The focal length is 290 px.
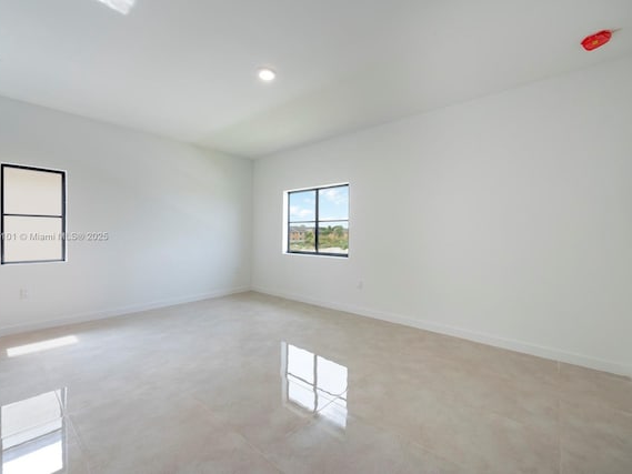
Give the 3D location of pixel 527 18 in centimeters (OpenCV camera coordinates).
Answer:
(151, -156, 203)

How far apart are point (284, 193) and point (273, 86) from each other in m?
2.62

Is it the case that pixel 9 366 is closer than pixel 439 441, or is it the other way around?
pixel 439 441

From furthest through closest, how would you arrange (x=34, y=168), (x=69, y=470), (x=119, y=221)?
(x=119, y=221) → (x=34, y=168) → (x=69, y=470)

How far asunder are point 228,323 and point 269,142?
117 inches

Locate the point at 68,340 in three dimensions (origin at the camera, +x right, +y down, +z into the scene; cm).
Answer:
(-277, 116, 327)

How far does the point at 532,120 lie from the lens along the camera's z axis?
2.87 meters

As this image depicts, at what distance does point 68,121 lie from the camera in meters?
3.81

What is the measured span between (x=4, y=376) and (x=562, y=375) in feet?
15.5

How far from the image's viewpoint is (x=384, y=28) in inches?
85.5

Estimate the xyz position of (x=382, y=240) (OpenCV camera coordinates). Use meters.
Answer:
(0.95, 0.05, 4.08)

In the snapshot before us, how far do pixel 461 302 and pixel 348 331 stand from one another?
4.56 ft

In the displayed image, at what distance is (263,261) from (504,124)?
4.49 m

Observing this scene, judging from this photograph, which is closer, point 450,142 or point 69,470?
point 69,470

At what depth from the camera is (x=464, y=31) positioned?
7.16 ft

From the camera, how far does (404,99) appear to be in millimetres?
3282

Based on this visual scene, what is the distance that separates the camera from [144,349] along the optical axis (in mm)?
3043

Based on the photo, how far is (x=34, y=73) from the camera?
9.45 feet

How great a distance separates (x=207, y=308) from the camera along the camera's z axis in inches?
183

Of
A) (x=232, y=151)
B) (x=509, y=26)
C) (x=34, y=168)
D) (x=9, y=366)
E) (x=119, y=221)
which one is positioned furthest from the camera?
(x=232, y=151)

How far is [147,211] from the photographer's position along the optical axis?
4.56 meters

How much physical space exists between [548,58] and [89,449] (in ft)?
14.3
